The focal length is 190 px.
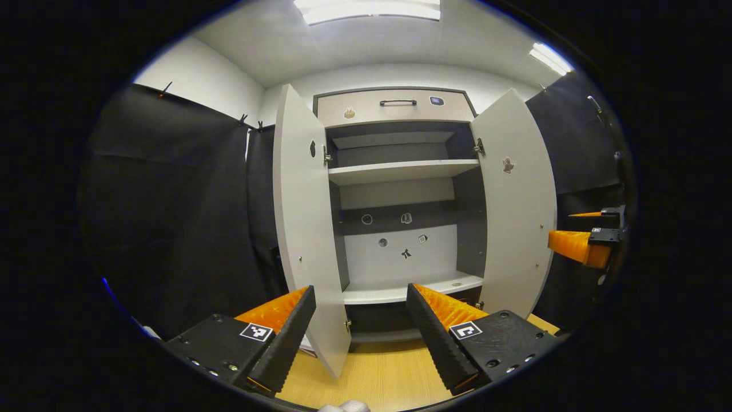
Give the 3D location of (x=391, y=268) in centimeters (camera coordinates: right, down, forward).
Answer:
(11.5, 29.7, 75.5)

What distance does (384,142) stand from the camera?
689mm

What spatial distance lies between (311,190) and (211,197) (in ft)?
2.573

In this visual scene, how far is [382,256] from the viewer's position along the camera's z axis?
0.757 metres

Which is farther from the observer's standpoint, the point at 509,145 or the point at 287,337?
the point at 509,145

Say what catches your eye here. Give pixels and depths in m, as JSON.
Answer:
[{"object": "shoe cabinet", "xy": [394, 108], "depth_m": 0.480}]

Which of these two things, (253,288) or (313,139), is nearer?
(313,139)

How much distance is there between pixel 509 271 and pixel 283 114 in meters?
0.613

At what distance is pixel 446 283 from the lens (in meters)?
0.553

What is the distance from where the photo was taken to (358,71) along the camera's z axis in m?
1.488

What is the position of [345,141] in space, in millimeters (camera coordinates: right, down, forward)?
(-72, -285, 636)

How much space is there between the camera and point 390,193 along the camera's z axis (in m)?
0.750

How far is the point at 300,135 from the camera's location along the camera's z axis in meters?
0.314

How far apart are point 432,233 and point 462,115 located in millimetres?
542

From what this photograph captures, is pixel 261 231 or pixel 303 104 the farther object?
pixel 261 231

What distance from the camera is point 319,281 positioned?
1.129ft

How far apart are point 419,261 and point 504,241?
434 millimetres

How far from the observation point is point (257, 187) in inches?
39.51
